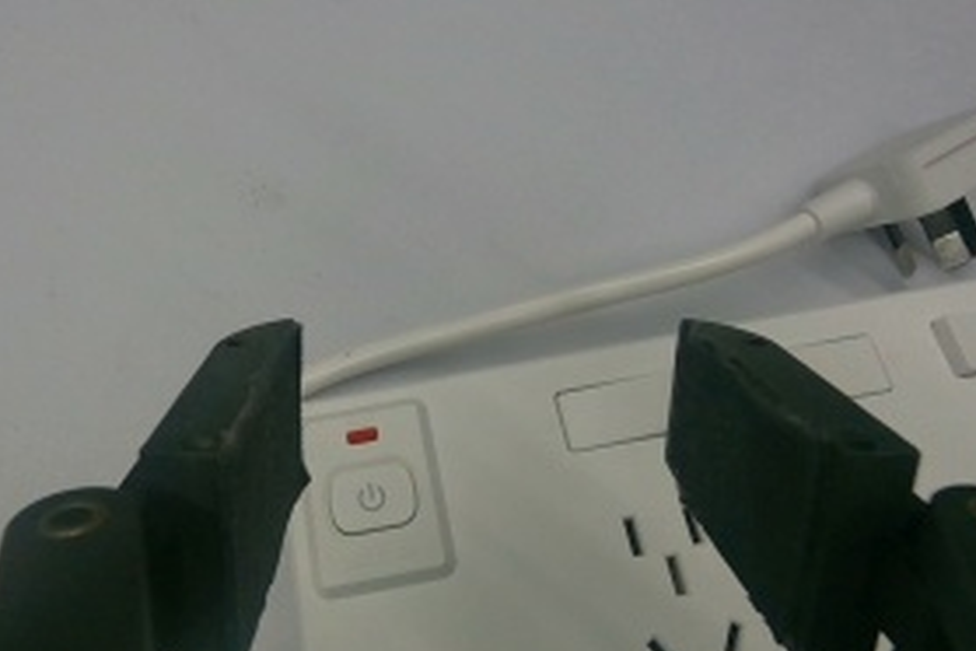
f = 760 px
Question: If the plug were nudged slightly to the left from the camera's view, would the plug and the power strip end up further apart or closer together?
Answer: closer together

Question: To set a sponge in the opposite half of the image from the plug, should the robot put it in the right or left half?
Answer: left

Question: Tap the power button near (372, 491) on its side farthest from the power strip. Does it scoot left or right as the camera sees it?
Answer: right

Question: Reading the picture upward from its lower edge, which comes last, the plug or the power button near (372, 491)?
Answer: the plug

